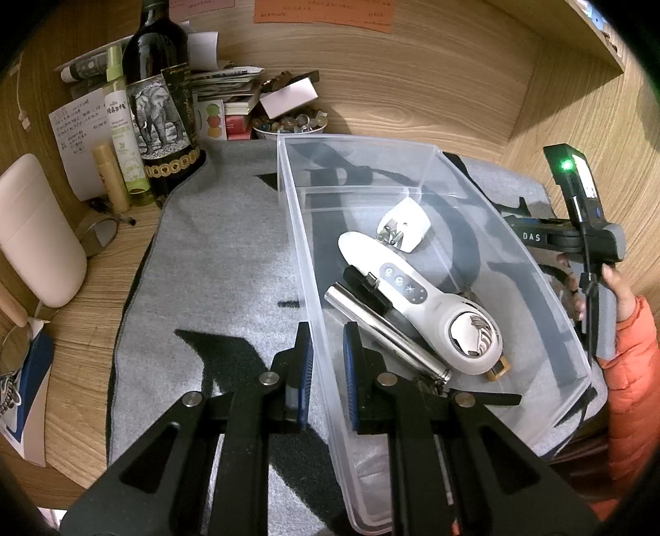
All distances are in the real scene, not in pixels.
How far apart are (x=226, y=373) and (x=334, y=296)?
8.9 cm

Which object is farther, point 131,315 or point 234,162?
point 234,162

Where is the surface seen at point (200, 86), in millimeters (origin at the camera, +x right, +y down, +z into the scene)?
(-147, -202, 202)

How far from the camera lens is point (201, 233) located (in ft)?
0.707

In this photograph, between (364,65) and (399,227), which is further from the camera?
(364,65)

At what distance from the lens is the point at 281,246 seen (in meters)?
0.215

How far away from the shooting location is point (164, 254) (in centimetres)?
19.5

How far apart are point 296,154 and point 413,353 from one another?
0.184 meters

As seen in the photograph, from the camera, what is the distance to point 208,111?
0.774 ft

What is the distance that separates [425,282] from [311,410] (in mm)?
116

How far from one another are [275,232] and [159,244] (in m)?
0.116

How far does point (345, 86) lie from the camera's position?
330 mm

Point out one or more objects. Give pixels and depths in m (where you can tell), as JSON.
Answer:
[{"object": "silver metal tube", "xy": [384, 330], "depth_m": 0.159}, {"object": "white handheld gadget", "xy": [417, 297], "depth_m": 0.166}, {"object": "grey mat", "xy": [223, 256], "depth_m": 0.202}, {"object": "clear plastic bin", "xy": [508, 235]}, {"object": "wooden table", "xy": [83, 297]}, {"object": "white plug adapter", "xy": [406, 223], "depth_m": 0.203}]

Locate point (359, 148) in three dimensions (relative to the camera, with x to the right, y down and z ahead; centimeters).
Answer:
(2.6, -10.9, 21.4)

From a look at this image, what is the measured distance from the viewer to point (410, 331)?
0.171 metres

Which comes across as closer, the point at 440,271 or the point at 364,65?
the point at 440,271

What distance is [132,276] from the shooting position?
188 millimetres

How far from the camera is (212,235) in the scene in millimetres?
215
